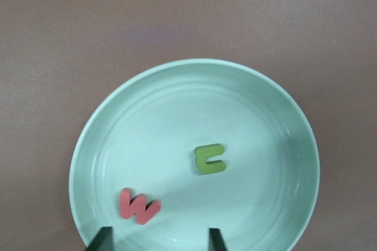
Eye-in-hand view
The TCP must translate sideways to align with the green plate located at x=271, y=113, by 3.4in to the right.
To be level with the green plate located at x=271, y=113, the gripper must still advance 1.7in.
